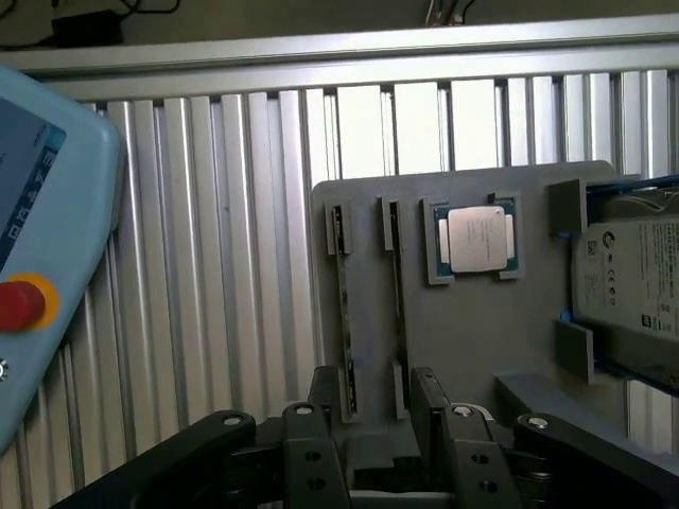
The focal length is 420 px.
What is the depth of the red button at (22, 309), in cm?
25.0
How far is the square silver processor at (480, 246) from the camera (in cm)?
27.8
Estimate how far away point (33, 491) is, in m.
0.30
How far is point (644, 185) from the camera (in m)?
0.22
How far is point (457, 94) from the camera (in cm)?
29.2
